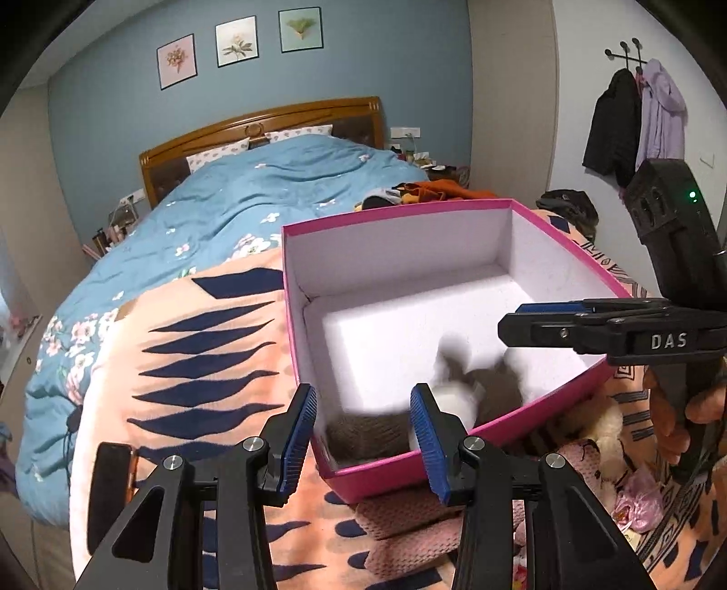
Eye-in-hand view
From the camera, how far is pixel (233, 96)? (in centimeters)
roughly 122.8 centimeters
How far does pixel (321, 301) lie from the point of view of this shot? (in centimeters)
roughly 33.5 centimeters
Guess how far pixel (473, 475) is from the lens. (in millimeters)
roughly 67 millimeters
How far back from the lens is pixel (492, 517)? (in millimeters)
roughly 48 millimeters
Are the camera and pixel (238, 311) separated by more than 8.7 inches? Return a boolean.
true
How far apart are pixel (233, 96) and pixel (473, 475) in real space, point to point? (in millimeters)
roughly 2077 millimeters
